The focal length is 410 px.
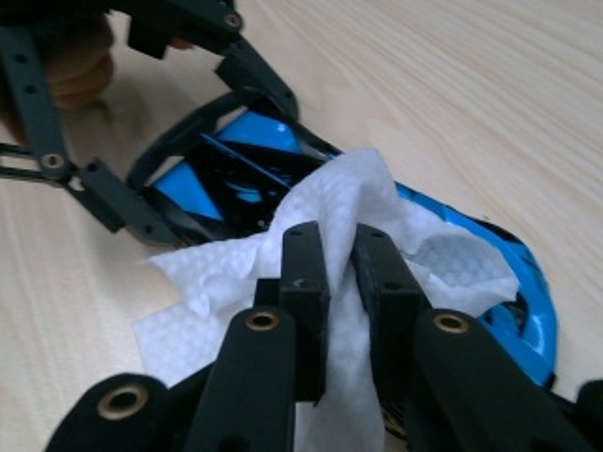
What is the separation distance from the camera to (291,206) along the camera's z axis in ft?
0.349

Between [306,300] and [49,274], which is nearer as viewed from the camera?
[306,300]

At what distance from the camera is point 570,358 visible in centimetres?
12.8

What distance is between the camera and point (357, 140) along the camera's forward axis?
191 mm

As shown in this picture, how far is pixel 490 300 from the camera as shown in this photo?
0.325 feet

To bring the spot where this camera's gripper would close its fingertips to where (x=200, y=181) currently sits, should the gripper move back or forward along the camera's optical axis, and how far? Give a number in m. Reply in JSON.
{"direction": "forward", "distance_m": 0.037}

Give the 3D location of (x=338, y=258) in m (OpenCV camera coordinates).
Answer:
(0.008, 0.007, 0.092)

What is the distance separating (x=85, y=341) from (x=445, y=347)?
132 millimetres

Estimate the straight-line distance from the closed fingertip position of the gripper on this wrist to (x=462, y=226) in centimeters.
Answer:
4.1

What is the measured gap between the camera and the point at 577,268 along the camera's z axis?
144 mm

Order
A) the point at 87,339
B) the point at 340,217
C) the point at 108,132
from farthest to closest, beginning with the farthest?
the point at 108,132
the point at 87,339
the point at 340,217

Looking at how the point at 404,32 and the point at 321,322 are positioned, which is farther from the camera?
the point at 404,32

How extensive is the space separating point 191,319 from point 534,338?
96 mm

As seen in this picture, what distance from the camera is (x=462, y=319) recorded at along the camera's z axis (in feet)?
0.224

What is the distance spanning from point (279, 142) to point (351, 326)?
0.309 ft

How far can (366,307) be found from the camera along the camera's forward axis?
82 mm

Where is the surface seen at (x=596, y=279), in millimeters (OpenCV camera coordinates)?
(101, 18, 141)

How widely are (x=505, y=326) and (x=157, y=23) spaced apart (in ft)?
0.526

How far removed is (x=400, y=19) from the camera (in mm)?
246

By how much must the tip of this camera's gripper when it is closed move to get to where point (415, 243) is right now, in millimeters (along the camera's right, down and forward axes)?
(26, -1, 2)

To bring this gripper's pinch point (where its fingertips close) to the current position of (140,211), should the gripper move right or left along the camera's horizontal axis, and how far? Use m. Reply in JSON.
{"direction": "left", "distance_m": 0.061}

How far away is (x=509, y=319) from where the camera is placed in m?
0.100

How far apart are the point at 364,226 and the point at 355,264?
0.041ft

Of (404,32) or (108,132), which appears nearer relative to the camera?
(108,132)

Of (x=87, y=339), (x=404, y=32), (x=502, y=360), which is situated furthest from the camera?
(x=404, y=32)

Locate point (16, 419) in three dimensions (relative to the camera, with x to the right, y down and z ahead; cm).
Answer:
(-9.4, 6.4, 13.1)

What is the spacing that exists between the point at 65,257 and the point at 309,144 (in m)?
0.111
